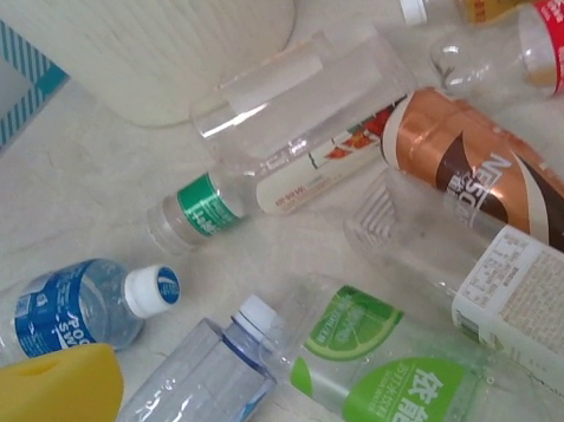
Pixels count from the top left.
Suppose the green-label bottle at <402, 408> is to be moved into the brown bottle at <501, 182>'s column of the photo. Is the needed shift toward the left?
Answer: no
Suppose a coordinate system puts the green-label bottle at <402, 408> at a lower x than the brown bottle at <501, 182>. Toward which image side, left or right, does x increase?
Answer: right
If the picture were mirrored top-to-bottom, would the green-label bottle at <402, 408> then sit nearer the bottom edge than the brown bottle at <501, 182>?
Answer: no
